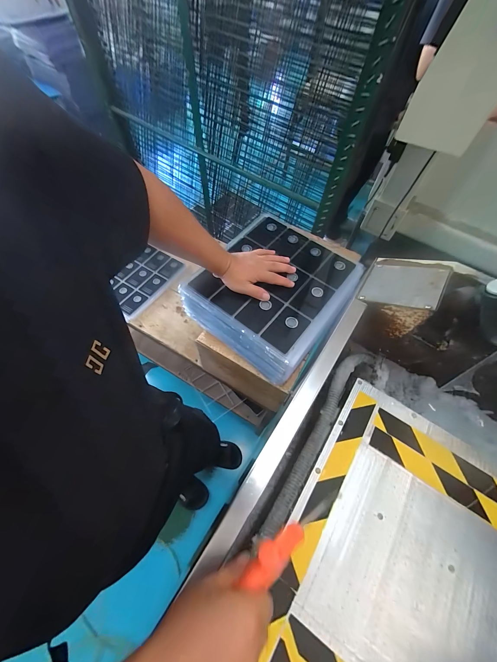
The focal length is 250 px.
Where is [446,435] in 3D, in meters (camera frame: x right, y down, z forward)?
(0.384, 0.202, 0.483)

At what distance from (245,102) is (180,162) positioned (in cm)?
37.4

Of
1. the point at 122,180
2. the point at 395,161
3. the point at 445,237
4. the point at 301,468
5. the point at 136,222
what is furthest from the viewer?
the point at 445,237

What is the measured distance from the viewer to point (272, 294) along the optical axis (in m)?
0.52

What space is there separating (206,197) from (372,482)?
3.886 ft

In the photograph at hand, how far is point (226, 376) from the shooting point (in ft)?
2.30

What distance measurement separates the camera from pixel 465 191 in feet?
2.88

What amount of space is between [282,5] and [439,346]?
95.9cm

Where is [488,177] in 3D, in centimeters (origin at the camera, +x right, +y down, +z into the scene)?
(79.0, -50.4, 82.1)

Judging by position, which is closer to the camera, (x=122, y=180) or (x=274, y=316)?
(x=122, y=180)

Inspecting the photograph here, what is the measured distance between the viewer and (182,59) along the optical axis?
77.0 centimetres

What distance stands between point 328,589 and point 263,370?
13.88 inches

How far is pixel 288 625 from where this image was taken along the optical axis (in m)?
0.35

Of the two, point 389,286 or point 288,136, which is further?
point 288,136

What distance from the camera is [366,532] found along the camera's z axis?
0.40 metres

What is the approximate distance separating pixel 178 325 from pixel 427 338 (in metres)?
0.68

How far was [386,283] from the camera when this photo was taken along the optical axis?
19.03 inches

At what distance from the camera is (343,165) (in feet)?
2.12

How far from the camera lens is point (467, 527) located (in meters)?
0.41

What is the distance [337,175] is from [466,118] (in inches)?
10.29

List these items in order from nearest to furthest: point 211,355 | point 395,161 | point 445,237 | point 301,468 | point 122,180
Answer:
point 122,180
point 301,468
point 211,355
point 395,161
point 445,237

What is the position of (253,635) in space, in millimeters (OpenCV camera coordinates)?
(4, 259, 212)
